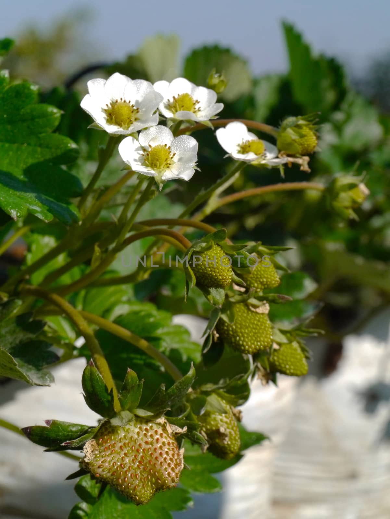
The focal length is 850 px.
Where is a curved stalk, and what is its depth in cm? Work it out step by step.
Location: (82, 331)
Endpoints: (29, 285), (120, 409)
Size in pixels = √((120 - 29)² + (409 - 285)²) = 154 px
Actual size ≈ 4.9 cm
Distance = focal length · actual size / size in pixels = 850 · 4.9 / 154 = 27.0 cm
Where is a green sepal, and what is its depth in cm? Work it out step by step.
Location: (54, 433)
Endpoints: (25, 435), (91, 428)
Size in pixels = √((91 - 25)² + (435 - 428)²) = 66 px
Actual size ≈ 1.9 cm
Distance = focal length · actual size / size in pixels = 850 · 1.9 / 66 = 24.5 cm
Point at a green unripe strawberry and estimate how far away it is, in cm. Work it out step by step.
Location: (134, 458)
Endpoints: (83, 449), (182, 467)
Size in pixels = √((182 - 83)² + (467 - 449)²) = 101 px
Actual size ≈ 2.9 cm
Distance = focal length · actual size / size in pixels = 850 · 2.9 / 101 = 24.4 cm
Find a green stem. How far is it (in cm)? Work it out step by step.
Location: (116, 250)
Endpoints: (53, 291), (175, 231)
Size in pixels = √((175 - 53)² + (291 - 231)²) = 136 px
Actual size ≈ 4.4 cm
Distance = focal length · actual size / size in pixels = 850 · 4.4 / 136 = 27.5 cm
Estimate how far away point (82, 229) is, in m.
0.289
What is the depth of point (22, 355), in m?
0.280
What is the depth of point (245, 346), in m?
0.263
